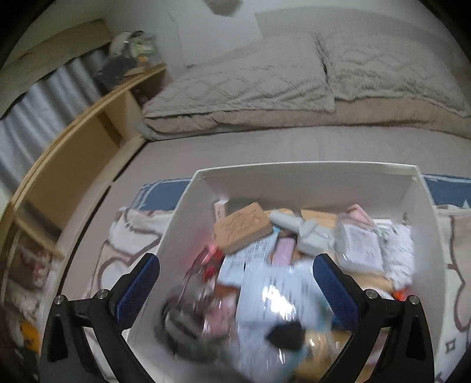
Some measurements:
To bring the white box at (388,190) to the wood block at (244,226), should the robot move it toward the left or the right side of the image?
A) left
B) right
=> A
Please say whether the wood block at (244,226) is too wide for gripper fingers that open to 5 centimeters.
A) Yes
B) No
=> A
